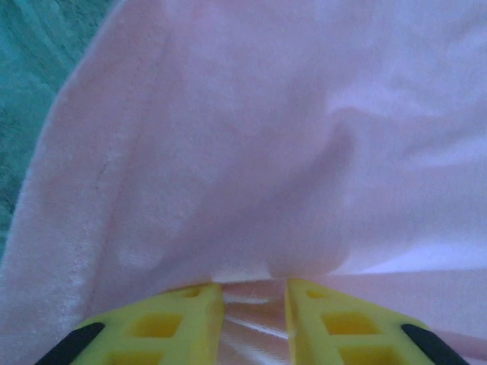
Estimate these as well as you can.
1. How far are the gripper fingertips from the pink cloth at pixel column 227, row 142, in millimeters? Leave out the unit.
49
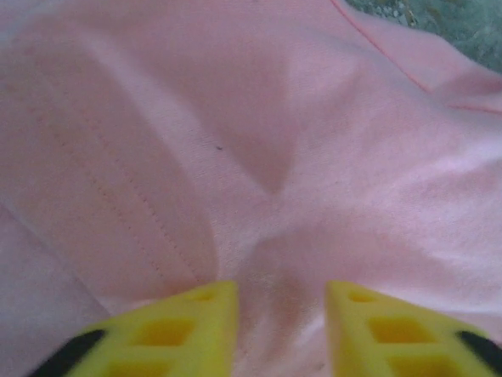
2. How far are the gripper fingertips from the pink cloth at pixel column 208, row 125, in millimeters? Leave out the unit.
53
